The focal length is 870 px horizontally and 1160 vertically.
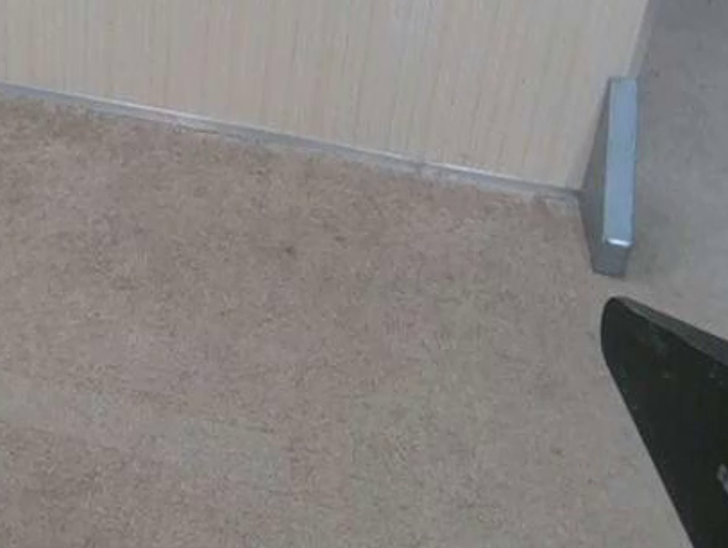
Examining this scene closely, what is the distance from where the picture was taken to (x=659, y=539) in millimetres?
688

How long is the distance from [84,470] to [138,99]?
0.505 metres

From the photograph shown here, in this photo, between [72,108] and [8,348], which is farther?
[72,108]

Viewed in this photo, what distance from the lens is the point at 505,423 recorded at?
0.748m

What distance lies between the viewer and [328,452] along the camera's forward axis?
2.211 ft

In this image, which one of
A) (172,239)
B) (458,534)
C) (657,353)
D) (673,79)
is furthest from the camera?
(673,79)

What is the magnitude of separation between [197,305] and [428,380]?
20.7 centimetres

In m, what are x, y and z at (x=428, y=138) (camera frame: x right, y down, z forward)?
(0.069, -0.117, 1.055)

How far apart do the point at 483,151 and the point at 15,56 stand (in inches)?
22.07

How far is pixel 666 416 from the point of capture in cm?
12.6

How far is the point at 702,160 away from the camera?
4.045 ft

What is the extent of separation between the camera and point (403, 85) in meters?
1.031

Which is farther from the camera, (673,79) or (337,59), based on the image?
(673,79)

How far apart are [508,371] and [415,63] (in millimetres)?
333

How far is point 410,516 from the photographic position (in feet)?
2.120

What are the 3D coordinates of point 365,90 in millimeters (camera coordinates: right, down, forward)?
(-2, -157, 1033)

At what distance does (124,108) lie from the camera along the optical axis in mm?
1028
